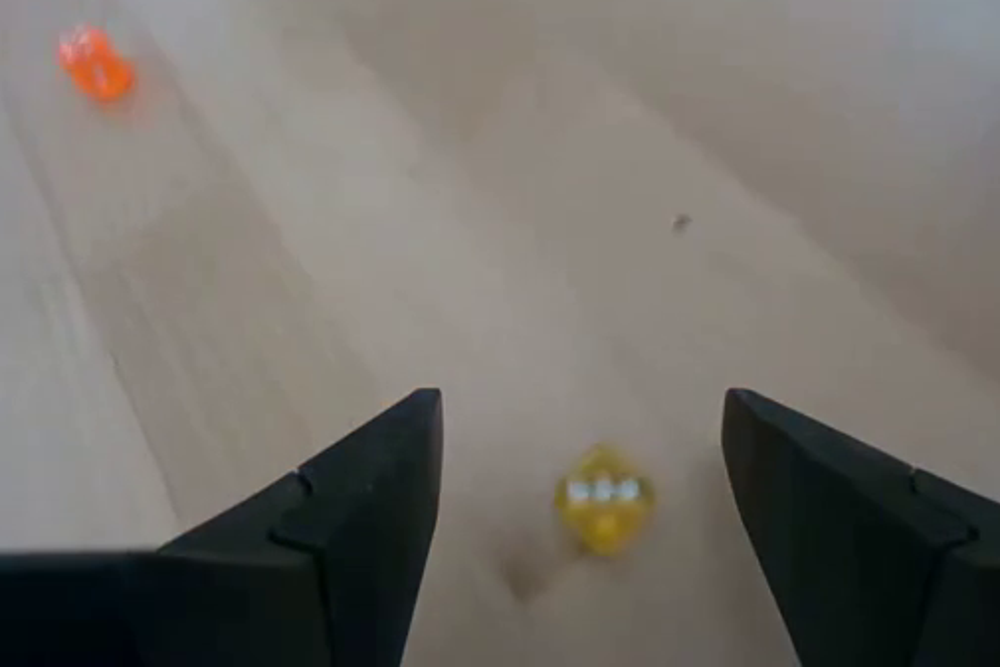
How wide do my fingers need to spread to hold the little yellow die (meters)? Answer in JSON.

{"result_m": 0.016}

